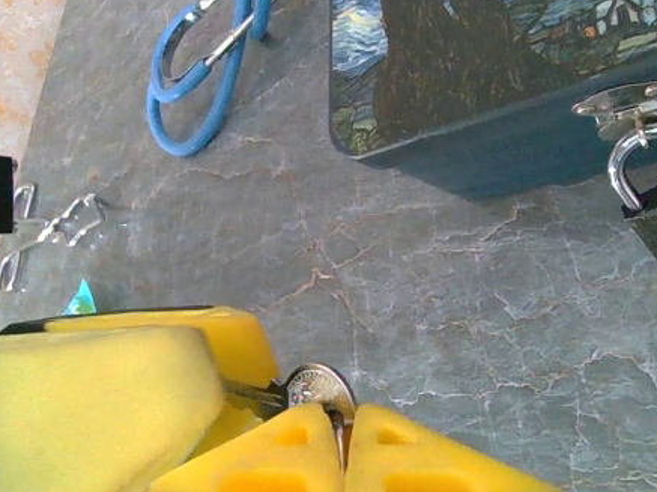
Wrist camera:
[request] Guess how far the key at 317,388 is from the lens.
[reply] 10.5 centimeters
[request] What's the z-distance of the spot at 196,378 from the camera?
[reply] 9.3 centimeters
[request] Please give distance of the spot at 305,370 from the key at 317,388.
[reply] 0.6 centimeters
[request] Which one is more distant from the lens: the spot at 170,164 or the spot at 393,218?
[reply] The spot at 170,164
